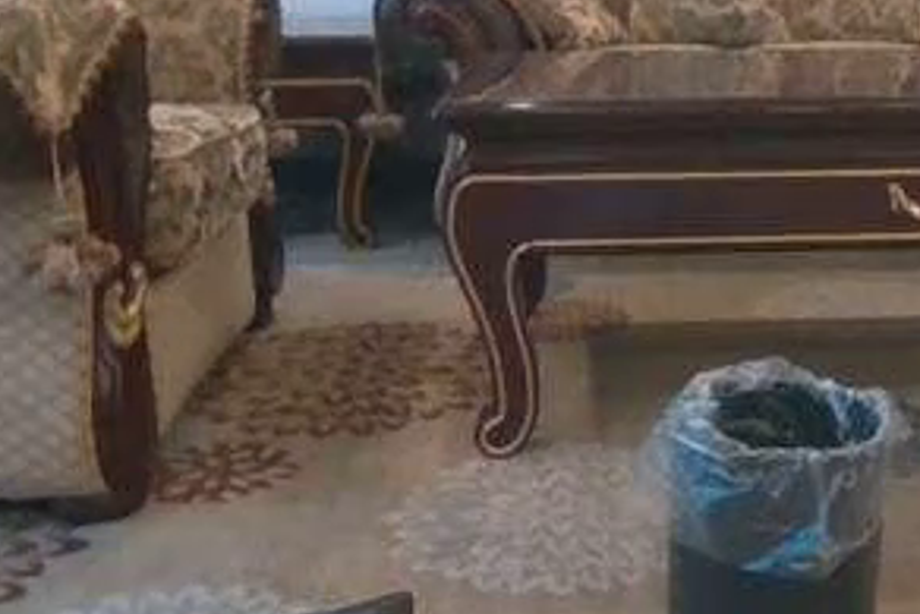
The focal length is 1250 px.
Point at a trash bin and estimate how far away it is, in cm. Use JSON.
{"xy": [770, 454], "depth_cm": 113.0}
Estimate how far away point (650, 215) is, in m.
1.712
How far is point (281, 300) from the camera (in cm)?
256.1
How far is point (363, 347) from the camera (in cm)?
226.8
